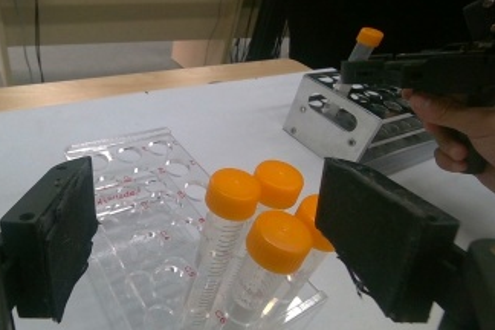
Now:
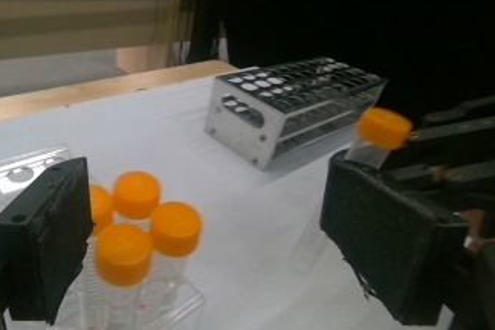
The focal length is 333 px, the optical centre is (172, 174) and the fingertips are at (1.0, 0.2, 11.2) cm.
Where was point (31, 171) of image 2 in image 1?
[136, 152]
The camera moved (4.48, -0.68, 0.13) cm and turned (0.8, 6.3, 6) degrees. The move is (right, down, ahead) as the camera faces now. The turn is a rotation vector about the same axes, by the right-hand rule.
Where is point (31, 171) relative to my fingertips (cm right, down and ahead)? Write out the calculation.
Same point in image 1: (136, 152)
Lens distortion: small
With the camera's turn undone = (136, 152) rotated by (-0.8, -6.3, -6) degrees = (97, 162)
Shift in x = 97 - 31 = 66 px
Pixels from centre = 97 - 172 = -75 px
Depth = (focal length * move right - pixels from centre * move ahead) / shift = (333 * 4.48 - (-75) * 0.13) / 66 = (1491.84 - (-9.75)) / 66 = 1501.59 / 66 = 22.8 cm
Right of the camera = (x - centre x) * depth / focal length = (31 - 172) * 22.8 / 333 = -9.7 cm
Down from the camera = (y - centre y) * depth / focal length = (171 - 174) * 22.8 / 333 = -0.2 cm
From the fingertips = (right, down, depth) - fingertips = (-9.7, -0.2, 22.8) - (1.0, 0.2, 11.2) = (-10.7, -0.4, 11.6) cm
Between the fingers? no
